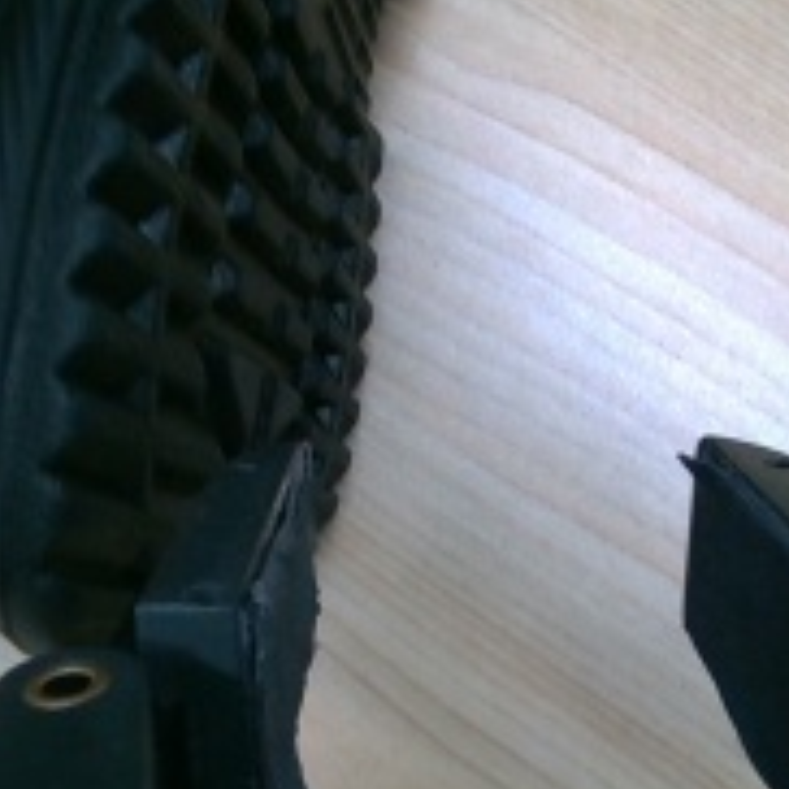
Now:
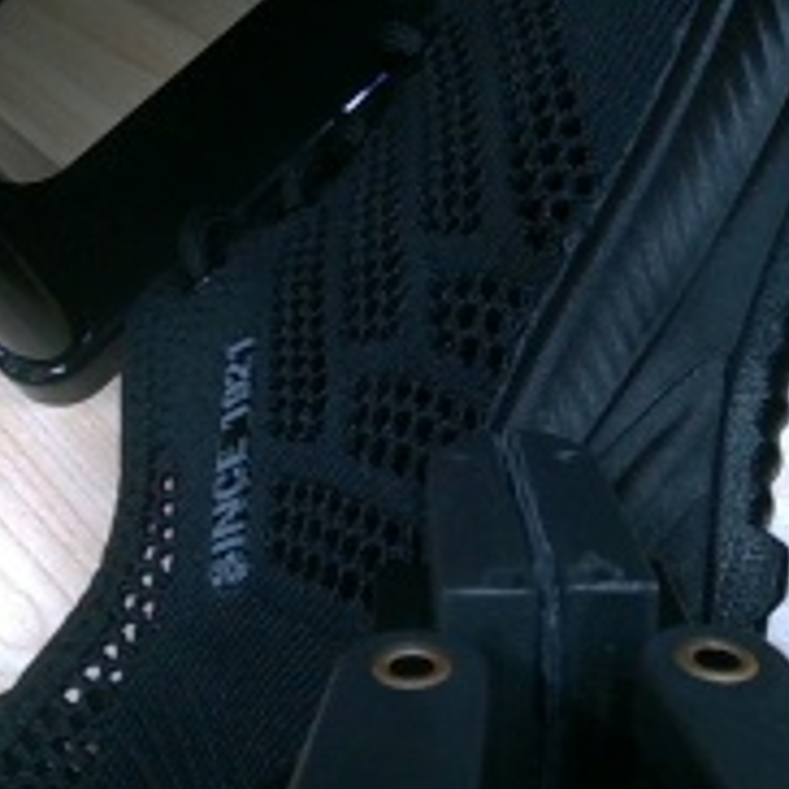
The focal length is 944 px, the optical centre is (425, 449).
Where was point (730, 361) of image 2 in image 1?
out of view
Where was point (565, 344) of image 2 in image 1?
out of view
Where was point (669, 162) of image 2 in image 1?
out of view
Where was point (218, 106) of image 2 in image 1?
out of view
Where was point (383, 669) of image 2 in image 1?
on the gripper
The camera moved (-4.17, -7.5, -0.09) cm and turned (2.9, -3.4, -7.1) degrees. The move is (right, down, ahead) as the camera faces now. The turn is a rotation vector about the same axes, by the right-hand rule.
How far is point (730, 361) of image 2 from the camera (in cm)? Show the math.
In image 1: out of view, so can't triangulate
Estimated depth: about 10.0 cm
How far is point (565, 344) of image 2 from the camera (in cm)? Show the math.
In image 1: out of view, so can't triangulate
Estimated depth: about 10.4 cm
